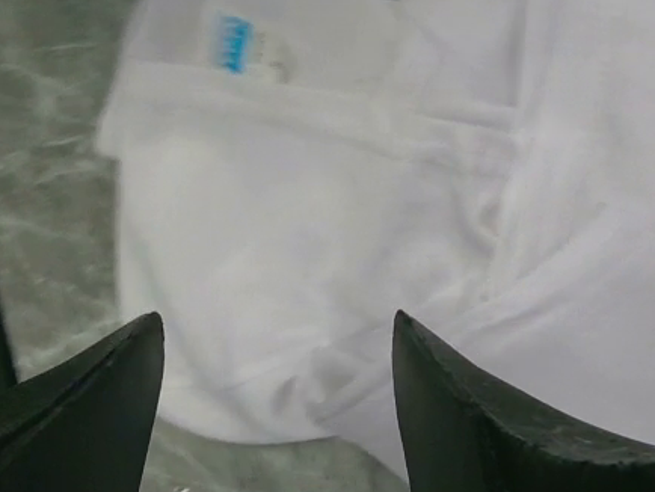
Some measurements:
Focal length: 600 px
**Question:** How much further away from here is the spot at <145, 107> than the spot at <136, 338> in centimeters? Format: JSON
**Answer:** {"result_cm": 11.3}

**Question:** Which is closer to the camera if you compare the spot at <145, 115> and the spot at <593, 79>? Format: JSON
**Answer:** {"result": "spot at <593, 79>"}

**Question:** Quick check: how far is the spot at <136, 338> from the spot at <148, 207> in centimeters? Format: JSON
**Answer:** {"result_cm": 12.7}

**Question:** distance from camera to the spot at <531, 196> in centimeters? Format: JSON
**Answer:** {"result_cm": 20.8}

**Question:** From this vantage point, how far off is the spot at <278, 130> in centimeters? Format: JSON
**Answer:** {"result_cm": 22.5}

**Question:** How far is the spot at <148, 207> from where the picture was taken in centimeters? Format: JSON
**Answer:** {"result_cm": 23.9}

